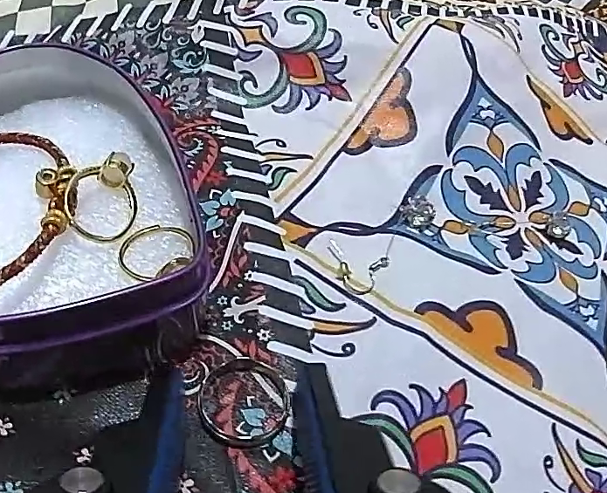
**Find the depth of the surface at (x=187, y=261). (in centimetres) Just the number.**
11.3

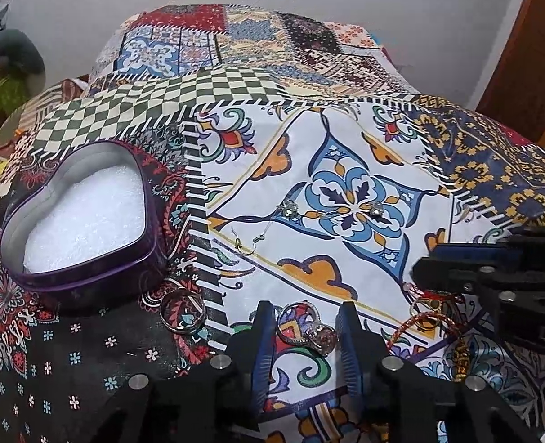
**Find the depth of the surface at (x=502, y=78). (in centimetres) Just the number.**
125.3

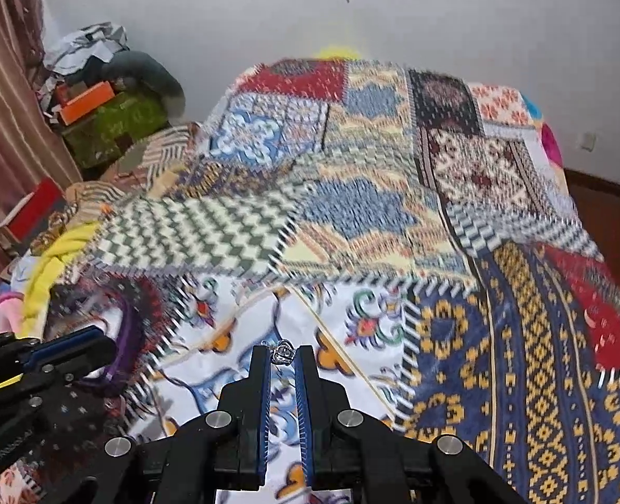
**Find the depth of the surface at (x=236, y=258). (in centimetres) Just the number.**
28.3

